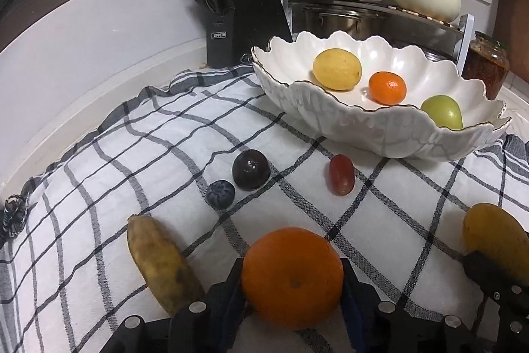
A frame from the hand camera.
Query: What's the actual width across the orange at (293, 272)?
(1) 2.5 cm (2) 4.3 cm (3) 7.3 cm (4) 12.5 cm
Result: 2
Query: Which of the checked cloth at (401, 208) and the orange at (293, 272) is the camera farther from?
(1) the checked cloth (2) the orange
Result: 1
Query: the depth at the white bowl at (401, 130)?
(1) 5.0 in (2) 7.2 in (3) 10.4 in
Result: 1
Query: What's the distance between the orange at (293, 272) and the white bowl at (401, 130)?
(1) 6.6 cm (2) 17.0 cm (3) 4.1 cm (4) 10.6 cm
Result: 4
